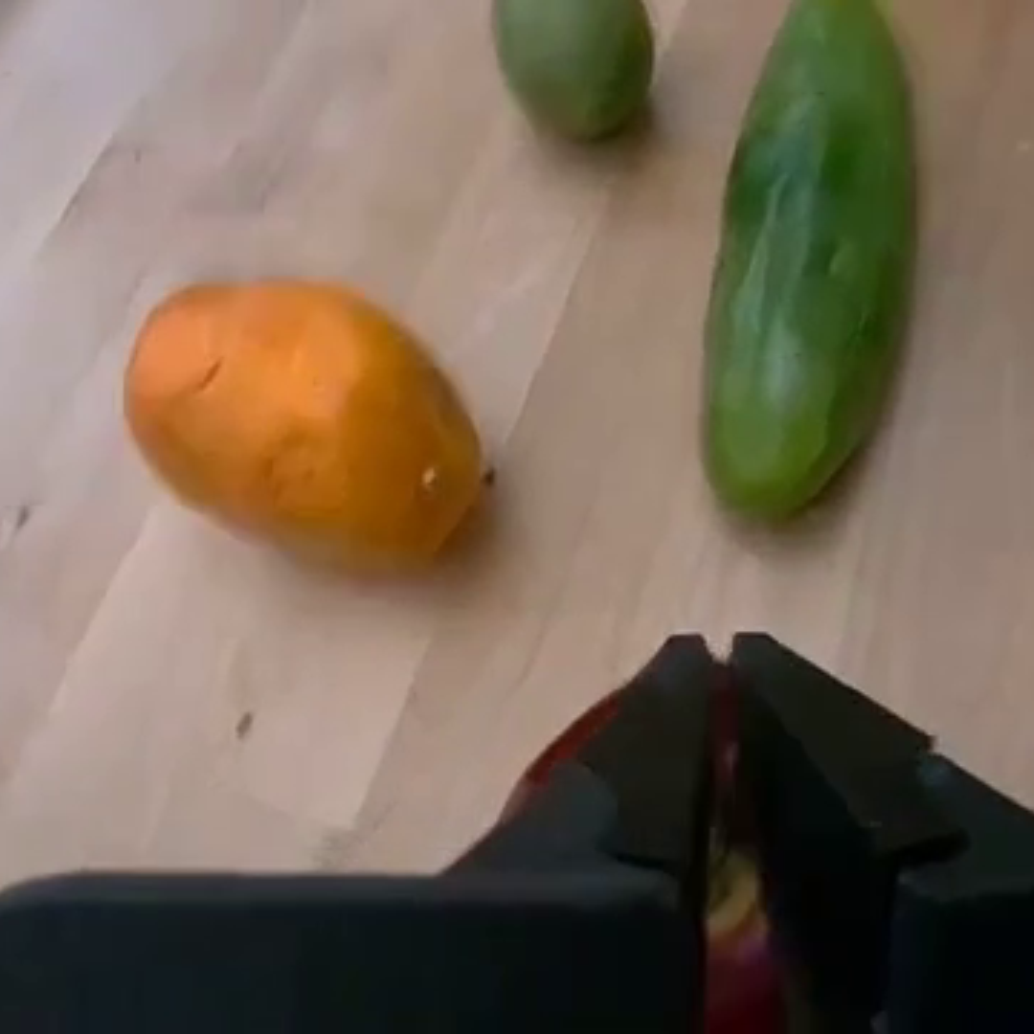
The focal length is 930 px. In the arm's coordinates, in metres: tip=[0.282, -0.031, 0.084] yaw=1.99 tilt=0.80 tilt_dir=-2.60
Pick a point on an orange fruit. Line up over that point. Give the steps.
Orange fruit: at (294, 412)
Where the gripper would land: (731, 813)
Offset right in the image ≈ -0.083 m
Offset up in the image ≈ 0.072 m
Image right, in the arm's axes = (cos(yaw), sin(yaw)) = (cos(1.99), sin(1.99)) = (-0.407, 0.913)
Image up, in the arm's axes = (-sin(yaw), cos(yaw)) = (-0.913, -0.407)
Move = offset right * image right + offset up * image up = -0.083 * (-0.407, 0.913) + 0.072 * (-0.913, -0.407) = (-0.032, -0.105) m
Goal = tip + move = (0.282, -0.031) + (-0.032, -0.105) = (0.250, -0.136) m
Length of the move = sqrt((-0.032)^2 + (-0.105)^2) = 0.110 m
Lined up before the move (within 0.02 m)? 0.110 >= 0.02, so no
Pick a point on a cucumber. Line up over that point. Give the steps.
Cucumber: at (820, 228)
Where the gripper would land: (731, 813)
Offset right in the image ≈ 0.026 m
Offset up in the image ≈ 0.118 m
Image right, in the arm's axes = (cos(yaw), sin(yaw)) = (cos(1.99), sin(1.99)) = (-0.407, 0.913)
Image up, in the arm's axes = (-sin(yaw), cos(yaw)) = (-0.913, -0.407)
Move = offset right * image right + offset up * image up = 0.026 * (-0.407, 0.913) + 0.118 * (-0.913, -0.407) = (-0.118, -0.024) m
Goal = tip + move = (0.282, -0.031) + (-0.118, -0.024) = (0.164, -0.055) m
Length of the move = sqrt((-0.118)^2 + (-0.024)^2) = 0.120 m
Lined up before the move (within 0.02 m)? 0.120 >= 0.02, so no
